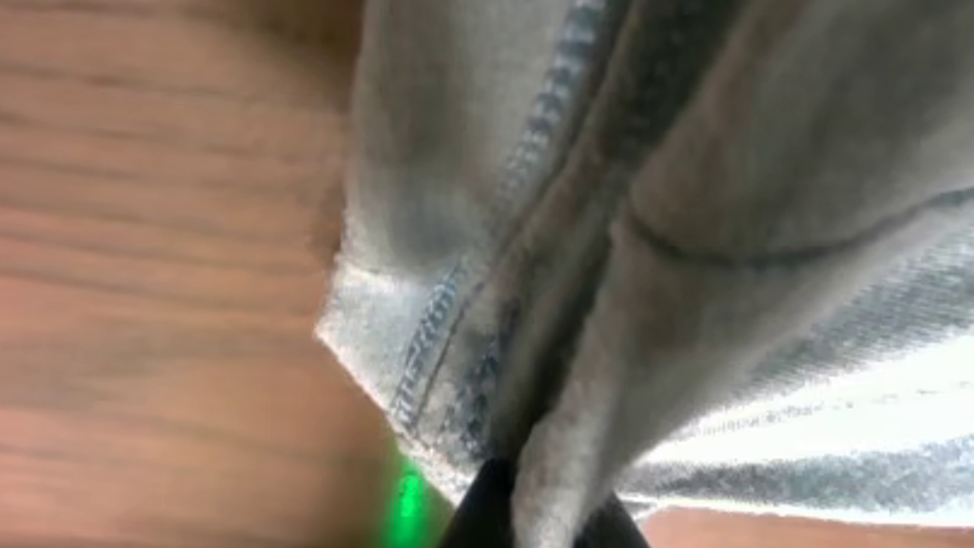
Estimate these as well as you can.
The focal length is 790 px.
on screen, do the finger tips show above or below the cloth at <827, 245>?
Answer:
below
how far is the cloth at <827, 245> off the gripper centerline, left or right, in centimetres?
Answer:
right by 2.6 centimetres
